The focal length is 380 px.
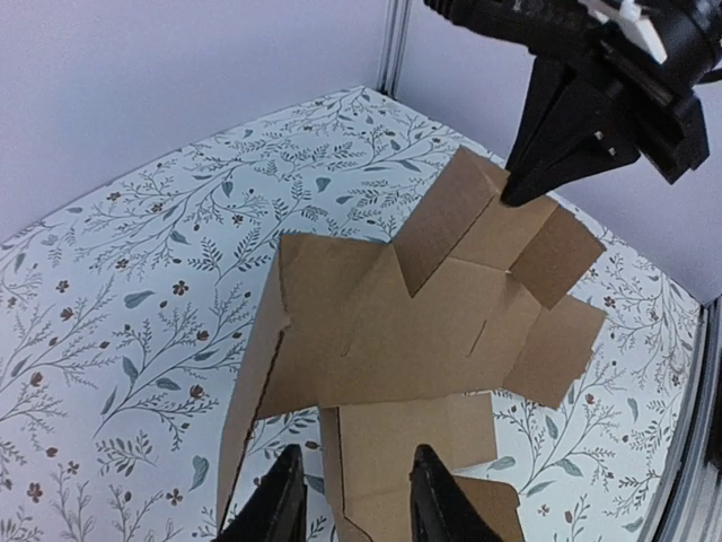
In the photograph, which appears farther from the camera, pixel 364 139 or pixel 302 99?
pixel 302 99

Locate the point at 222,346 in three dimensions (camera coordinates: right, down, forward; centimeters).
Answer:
(-11.6, 7.0, 31.2)

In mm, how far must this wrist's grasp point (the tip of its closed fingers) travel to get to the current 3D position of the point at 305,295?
86

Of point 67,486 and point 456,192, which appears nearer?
point 456,192

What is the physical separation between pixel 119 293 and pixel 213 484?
0.210 metres

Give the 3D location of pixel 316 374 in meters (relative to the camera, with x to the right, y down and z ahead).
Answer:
(-0.022, 0.057, 0.196)

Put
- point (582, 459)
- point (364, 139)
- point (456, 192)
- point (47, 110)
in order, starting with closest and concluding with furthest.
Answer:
1. point (456, 192)
2. point (582, 459)
3. point (47, 110)
4. point (364, 139)

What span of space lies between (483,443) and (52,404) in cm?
36.7

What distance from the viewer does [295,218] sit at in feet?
1.391

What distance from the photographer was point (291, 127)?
0.557 meters

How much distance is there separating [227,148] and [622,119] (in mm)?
490

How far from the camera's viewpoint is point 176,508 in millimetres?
218

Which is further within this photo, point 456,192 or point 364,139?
point 364,139

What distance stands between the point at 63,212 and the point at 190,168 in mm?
184

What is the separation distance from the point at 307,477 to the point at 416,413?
0.305 ft

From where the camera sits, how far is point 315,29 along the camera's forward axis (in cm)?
53.3

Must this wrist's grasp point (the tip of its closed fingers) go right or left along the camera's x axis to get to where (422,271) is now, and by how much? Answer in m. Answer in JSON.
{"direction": "right", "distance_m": 0.027}

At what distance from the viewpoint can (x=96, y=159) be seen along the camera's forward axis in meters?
0.409

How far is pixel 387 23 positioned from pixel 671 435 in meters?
0.769

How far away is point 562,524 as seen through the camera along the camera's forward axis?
0.231 metres

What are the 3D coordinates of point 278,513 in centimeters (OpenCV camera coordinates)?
(-1.5, 4.8, 6.3)

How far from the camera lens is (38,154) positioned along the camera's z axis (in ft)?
1.113

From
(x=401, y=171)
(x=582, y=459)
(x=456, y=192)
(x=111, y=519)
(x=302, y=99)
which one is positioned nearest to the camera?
(x=456, y=192)

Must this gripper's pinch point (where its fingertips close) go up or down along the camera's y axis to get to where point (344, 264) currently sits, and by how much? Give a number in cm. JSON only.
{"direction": "up", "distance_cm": 5.3}

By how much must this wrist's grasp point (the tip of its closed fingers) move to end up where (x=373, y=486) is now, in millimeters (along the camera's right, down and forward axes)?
(10, 86, 122)

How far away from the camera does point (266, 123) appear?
1.840 ft

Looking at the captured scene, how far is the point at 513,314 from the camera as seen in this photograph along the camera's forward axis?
0.265 meters
